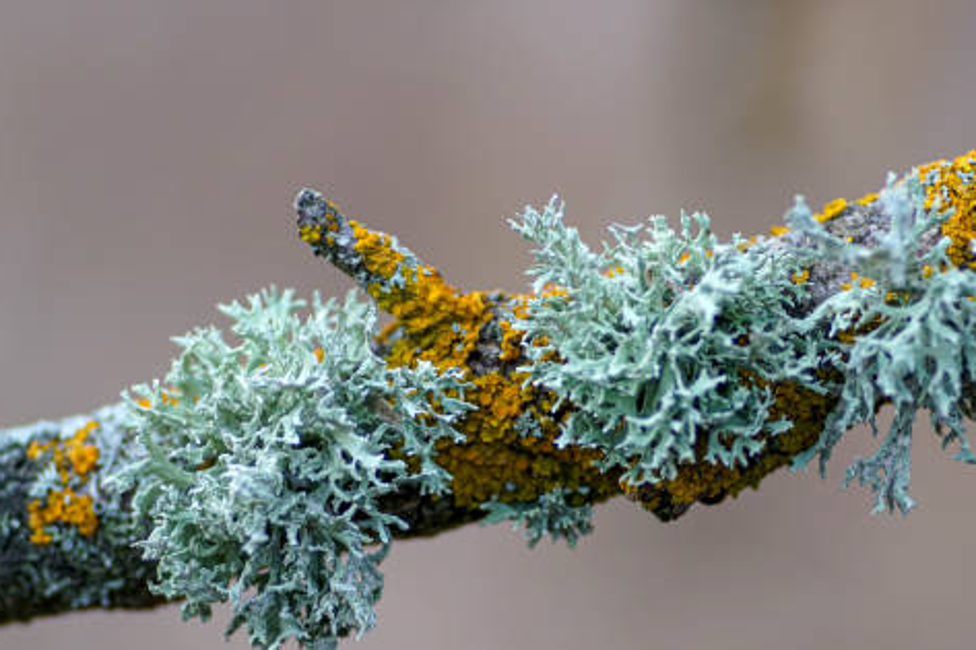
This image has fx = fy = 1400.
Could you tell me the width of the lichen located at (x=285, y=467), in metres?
around 0.029 m
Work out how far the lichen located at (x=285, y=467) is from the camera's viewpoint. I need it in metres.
around 0.113 m
